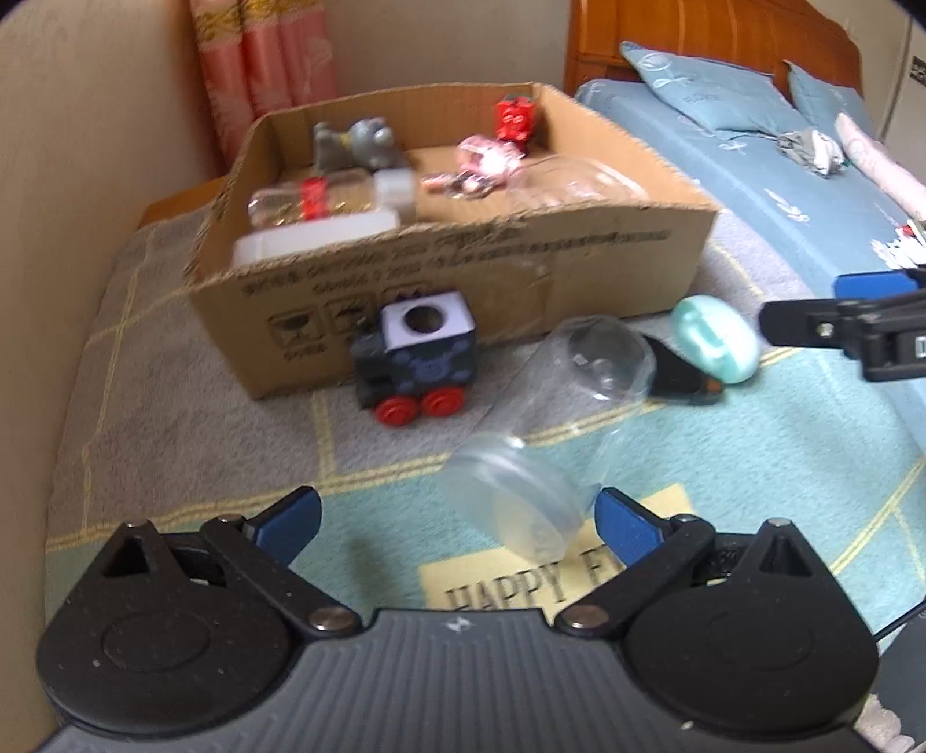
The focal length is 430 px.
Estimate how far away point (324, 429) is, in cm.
19.5
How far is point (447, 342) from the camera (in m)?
0.164
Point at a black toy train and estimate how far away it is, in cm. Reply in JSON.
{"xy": [416, 359], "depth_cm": 16.6}
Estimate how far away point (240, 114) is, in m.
0.482
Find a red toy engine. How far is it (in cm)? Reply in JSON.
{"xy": [515, 110], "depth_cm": 30.1}
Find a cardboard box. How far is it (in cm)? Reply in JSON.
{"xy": [281, 320], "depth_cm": 16.6}
